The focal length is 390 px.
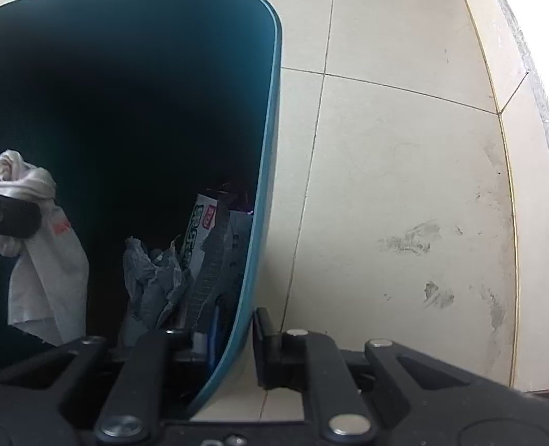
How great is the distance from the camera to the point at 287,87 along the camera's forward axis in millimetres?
508

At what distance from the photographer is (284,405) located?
34.3 centimetres

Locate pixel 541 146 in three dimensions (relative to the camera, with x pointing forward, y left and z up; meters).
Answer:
(0.375, -0.322, 0.091)

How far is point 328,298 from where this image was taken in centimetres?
38.8

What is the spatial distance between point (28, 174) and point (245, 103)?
0.402 ft

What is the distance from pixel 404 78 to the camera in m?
0.521

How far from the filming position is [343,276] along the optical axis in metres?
0.398

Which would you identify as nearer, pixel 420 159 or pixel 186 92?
pixel 186 92

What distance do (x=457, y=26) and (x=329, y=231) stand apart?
1.635 ft

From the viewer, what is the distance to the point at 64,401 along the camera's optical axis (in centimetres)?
5.8

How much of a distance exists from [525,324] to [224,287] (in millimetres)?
332

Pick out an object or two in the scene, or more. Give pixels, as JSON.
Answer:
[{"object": "teal bin", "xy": [269, 140]}]

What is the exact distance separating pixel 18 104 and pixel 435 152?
0.459m

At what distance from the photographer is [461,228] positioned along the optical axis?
42.3 centimetres

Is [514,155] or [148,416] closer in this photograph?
[148,416]

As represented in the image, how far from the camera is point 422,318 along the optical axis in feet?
1.245

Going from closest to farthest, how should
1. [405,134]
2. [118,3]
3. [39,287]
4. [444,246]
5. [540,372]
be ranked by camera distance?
[39,287], [118,3], [540,372], [444,246], [405,134]

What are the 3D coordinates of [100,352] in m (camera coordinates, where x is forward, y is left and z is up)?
(0.079, 0.040, -0.030)
